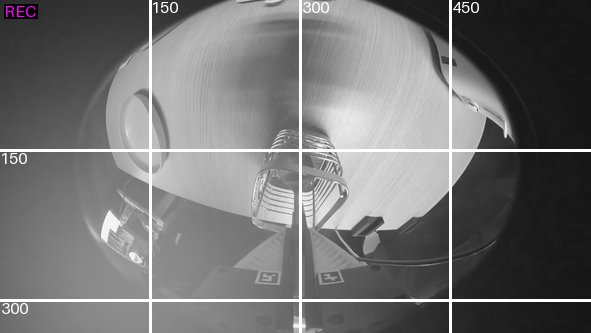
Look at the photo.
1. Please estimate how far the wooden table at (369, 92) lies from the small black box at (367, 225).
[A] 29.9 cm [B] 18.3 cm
A
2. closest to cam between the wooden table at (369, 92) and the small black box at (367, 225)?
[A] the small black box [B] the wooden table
B
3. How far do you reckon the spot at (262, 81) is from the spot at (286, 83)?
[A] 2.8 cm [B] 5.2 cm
A
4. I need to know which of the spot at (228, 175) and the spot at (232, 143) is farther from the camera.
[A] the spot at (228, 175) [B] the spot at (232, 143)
A
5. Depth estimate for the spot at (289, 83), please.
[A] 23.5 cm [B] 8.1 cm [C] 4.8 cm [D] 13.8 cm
D
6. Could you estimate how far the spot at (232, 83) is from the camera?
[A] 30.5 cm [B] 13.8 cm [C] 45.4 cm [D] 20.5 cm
B
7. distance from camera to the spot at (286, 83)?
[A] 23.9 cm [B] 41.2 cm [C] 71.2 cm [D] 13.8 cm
D
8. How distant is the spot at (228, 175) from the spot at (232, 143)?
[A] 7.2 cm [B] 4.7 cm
A
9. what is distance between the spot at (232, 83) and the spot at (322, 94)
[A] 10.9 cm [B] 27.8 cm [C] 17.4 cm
A
